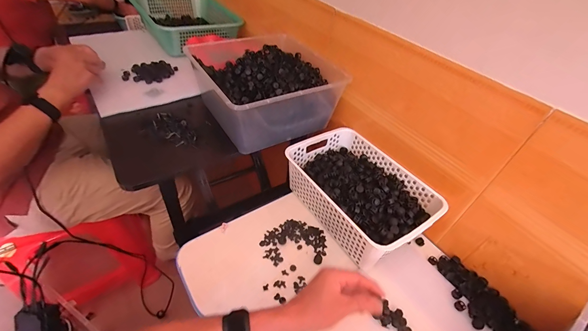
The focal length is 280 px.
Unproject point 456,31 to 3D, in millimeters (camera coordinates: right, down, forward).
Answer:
(785, -647, 1351)

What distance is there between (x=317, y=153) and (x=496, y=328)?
1.590ft

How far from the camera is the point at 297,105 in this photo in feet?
1.932

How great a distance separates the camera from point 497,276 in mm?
533

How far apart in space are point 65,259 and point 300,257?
864mm

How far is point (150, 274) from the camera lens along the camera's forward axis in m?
1.080

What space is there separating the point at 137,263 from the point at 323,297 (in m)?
0.926

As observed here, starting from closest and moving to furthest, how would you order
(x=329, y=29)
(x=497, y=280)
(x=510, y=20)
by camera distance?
(x=497, y=280) → (x=329, y=29) → (x=510, y=20)

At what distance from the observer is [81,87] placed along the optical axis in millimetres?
644

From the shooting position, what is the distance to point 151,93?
742 millimetres

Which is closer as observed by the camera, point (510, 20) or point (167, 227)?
point (167, 227)

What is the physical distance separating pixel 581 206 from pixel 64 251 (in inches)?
50.99

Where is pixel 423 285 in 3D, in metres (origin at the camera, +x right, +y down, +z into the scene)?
(0.252, 0.234, 0.545)

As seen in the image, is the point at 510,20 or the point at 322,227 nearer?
the point at 322,227

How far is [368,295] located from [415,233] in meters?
0.165

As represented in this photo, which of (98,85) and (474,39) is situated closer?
(98,85)

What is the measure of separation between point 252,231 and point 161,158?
24.7cm

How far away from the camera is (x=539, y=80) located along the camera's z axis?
1007mm

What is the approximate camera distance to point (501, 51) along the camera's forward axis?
127.1 cm

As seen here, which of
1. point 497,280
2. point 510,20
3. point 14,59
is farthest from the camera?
point 510,20

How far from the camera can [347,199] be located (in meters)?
0.565

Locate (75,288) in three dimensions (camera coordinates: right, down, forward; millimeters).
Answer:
(-760, 427, 969)

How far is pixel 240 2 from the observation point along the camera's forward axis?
1.106 m
